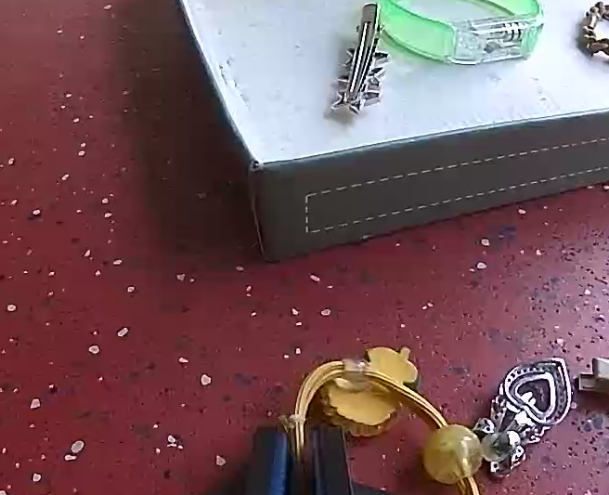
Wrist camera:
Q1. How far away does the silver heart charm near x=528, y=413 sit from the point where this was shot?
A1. ~0.126 m

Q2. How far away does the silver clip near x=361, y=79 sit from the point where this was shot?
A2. ~0.201 m

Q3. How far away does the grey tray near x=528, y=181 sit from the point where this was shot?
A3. ~0.166 m

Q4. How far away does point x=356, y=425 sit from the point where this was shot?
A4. ~0.126 m

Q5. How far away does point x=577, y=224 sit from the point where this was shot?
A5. ~0.169 m

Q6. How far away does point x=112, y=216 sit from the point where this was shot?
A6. ~0.177 m

